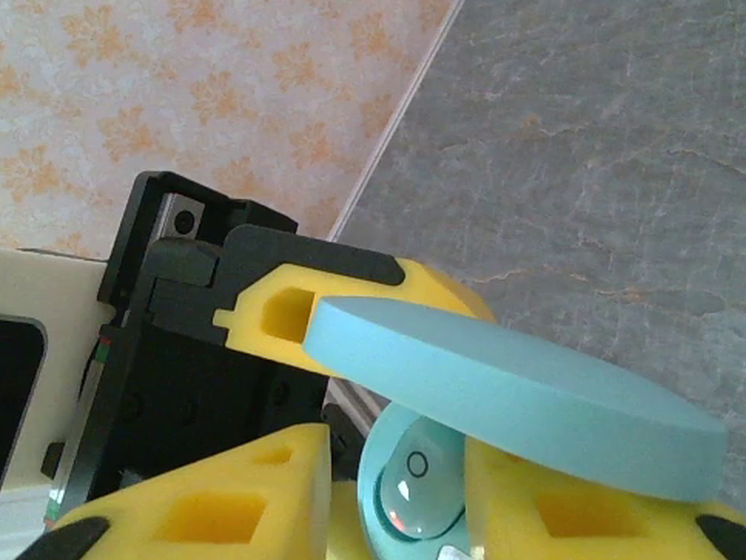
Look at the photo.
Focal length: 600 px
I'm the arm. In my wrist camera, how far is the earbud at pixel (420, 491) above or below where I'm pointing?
Shift 14 mm down to line up.
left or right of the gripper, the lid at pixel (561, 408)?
The answer is right.
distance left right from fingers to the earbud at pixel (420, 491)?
Should be 3 mm to the right.
